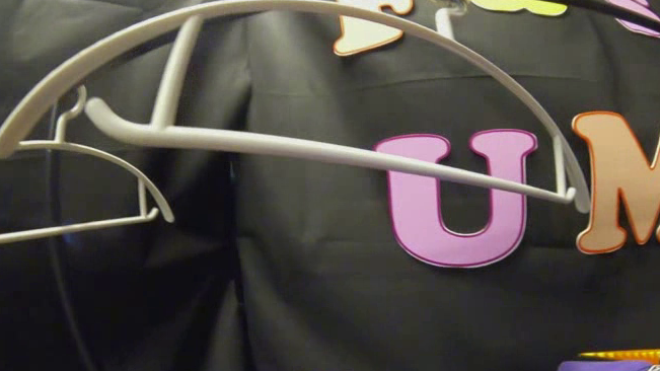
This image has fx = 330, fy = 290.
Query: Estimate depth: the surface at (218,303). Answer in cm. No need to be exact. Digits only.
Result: 67
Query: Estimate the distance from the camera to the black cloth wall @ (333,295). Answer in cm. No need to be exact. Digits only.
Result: 64
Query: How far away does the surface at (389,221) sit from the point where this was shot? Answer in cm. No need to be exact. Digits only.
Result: 61
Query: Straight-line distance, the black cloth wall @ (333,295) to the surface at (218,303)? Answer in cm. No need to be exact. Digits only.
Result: 28
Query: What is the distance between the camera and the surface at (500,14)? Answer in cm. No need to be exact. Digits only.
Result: 54
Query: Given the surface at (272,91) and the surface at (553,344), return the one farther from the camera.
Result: surface at (272,91)
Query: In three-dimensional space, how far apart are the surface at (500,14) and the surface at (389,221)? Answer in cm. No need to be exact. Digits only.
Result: 57
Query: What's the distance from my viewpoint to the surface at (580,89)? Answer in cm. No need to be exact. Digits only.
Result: 44
